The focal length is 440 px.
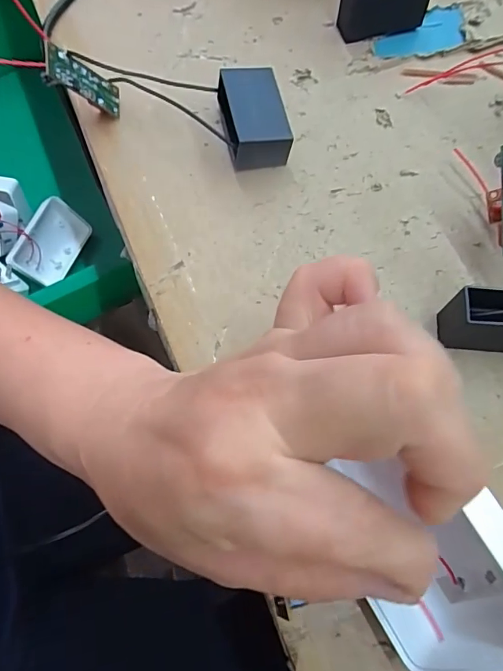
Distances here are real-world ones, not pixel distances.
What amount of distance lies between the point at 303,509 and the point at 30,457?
0.311 meters

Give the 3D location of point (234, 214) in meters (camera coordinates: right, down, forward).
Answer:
(-0.009, -0.061, 0.232)

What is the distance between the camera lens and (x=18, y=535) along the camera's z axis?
11.99 inches

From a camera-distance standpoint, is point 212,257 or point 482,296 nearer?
point 482,296

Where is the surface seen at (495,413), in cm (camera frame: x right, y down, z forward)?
(10.9, 3.6, 19.5)

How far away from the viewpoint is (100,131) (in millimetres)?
253

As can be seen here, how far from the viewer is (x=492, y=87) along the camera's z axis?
266mm

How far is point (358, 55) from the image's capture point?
0.274 meters

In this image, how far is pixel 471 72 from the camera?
0.877 ft

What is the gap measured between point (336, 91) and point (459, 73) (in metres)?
0.071

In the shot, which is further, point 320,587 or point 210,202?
point 210,202

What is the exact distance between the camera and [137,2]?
28.8 centimetres

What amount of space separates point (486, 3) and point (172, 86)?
0.673ft

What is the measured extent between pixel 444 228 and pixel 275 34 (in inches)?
6.17

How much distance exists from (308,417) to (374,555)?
3.8cm

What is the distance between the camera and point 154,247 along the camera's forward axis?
8.76 inches

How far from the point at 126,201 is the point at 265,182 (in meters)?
0.073

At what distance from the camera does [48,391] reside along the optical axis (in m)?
0.157

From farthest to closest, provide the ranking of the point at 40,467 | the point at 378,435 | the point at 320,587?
the point at 40,467 → the point at 320,587 → the point at 378,435

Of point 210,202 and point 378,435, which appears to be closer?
point 378,435

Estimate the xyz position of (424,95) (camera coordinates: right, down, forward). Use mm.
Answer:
(98, -135, 263)

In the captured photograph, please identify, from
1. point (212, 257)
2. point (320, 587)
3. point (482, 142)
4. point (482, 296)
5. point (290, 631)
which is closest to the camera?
point (320, 587)

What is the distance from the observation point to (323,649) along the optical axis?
16.1 centimetres
